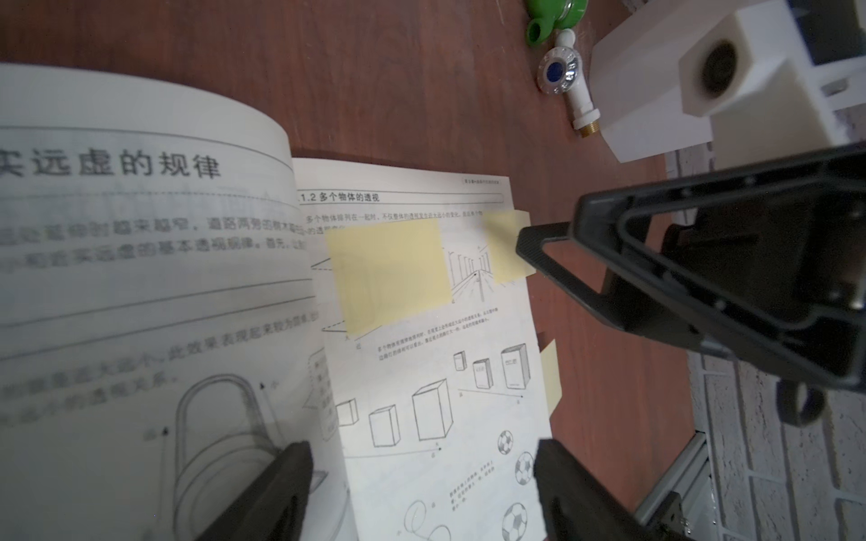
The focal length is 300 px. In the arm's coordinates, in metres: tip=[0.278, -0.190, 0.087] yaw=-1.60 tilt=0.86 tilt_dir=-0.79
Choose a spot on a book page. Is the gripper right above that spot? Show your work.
Book page: pixel (163, 367)
Going straight down, the gripper lands at: (338, 395)
Error right in the picture ≈ -0.067 m
Error up in the picture ≈ 0.025 m
Picture right, in the arm's axes = (cos(yaw), sin(yaw)) = (cos(-1.60), sin(-1.60)) = (-0.029, -1.000)
Picture up, in the arm's axes = (-sin(yaw), cos(yaw)) = (1.000, -0.029)
Move = error right · picture right + error up · picture up = -0.067 · (-0.029, -1.000) + 0.025 · (1.000, -0.029) = (0.027, 0.066) m
Target = tip + move = (0.278, -0.190) + (0.027, 0.066) = (0.305, -0.124) m
Distance to move = √(0.027² + 0.066²) = 0.071 m
Lined up (within 0.02 m)? 0.071 ≥ 0.02, so no
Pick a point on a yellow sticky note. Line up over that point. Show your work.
Yellow sticky note: pixel (386, 258)
Going straight down, the gripper lands at: (338, 395)
Error right in the picture ≈ 0.025 m
Error up in the picture ≈ 0.068 m
Picture right, in the arm's axes = (cos(yaw), sin(yaw)) = (cos(-1.60), sin(-1.60)) = (-0.029, -1.000)
Picture up, in the arm's axes = (-sin(yaw), cos(yaw)) = (1.000, -0.029)
Move = error right · picture right + error up · picture up = 0.025 · (-0.029, -1.000) + 0.068 · (1.000, -0.029) = (0.067, -0.027) m
Target = tip + move = (0.278, -0.190) + (0.067, -0.027) = (0.345, -0.217) m
Distance to move = √(0.067² + (-0.027)²) = 0.072 m
Lined up before moving (within 0.02 m)? 0.072 ≥ 0.02, so no
